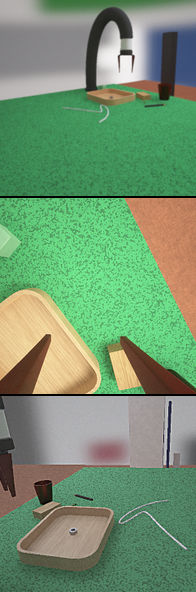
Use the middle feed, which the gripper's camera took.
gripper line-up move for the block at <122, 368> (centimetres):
right 7.8, down 11.6
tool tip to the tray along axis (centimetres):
13.1
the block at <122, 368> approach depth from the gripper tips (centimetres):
10.3
